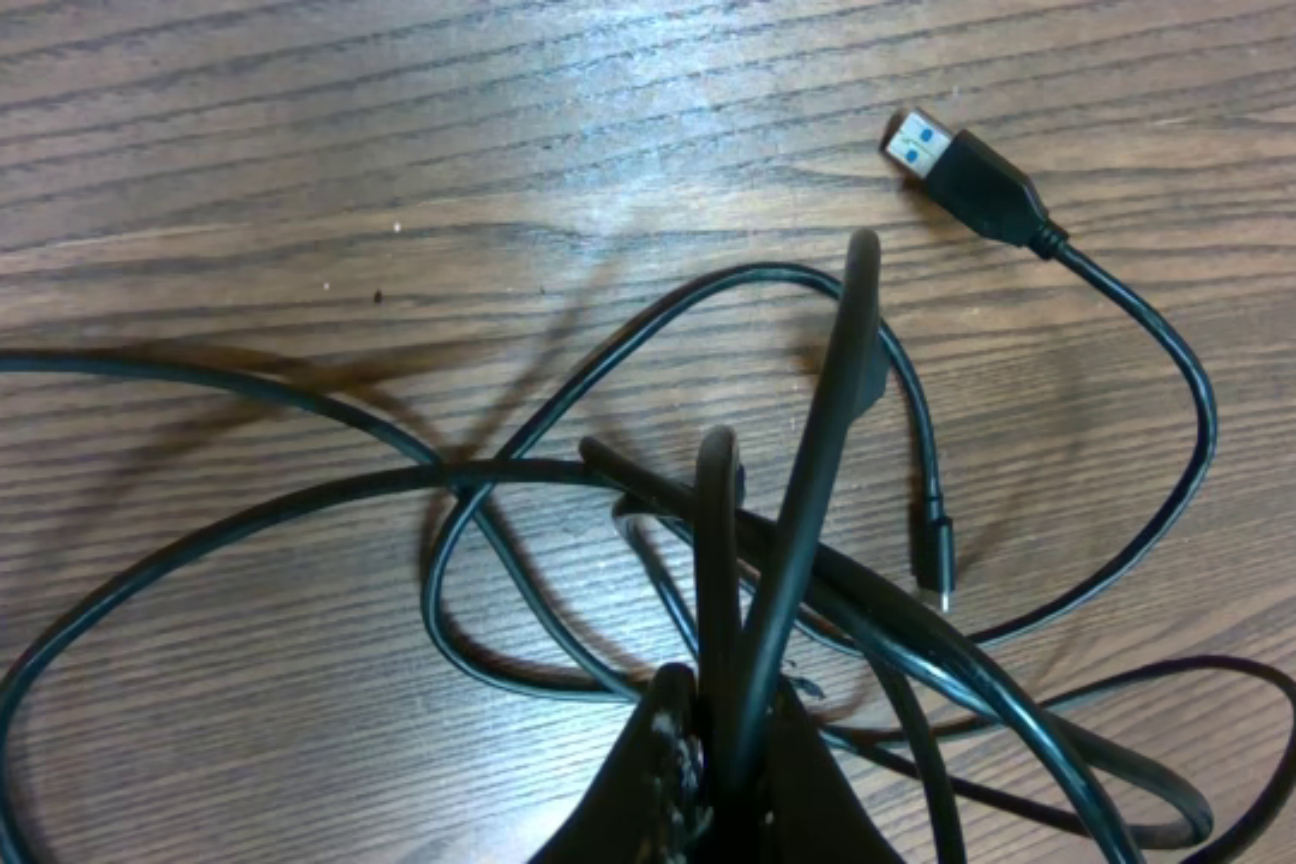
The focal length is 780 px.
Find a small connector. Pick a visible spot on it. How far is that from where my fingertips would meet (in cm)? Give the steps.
Where the fingertips would meet: pixel (731, 709), depth ≈ 9.5 cm
Small connector: pixel (980, 188), depth ≈ 18.7 cm
Forward = object depth − fingertip depth = 18.7 − 9.5 = 9.2 cm
Right of the fingertips ≈ 5.9 cm
Down from the fingertips ≈ -9.3 cm
Total distance = √(forward² + right² + down²) = √(9.2² + 5.9² + (-9.3)²) = 14.4 cm
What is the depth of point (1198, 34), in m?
0.206
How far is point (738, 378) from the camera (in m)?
0.197
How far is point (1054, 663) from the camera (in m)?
0.259
